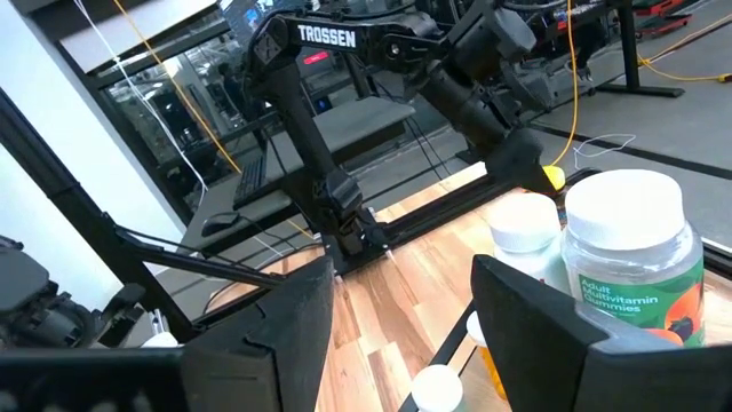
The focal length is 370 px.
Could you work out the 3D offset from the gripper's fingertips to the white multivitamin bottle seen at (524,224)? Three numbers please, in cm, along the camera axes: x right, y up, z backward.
[8.4, 0.6, -12.4]

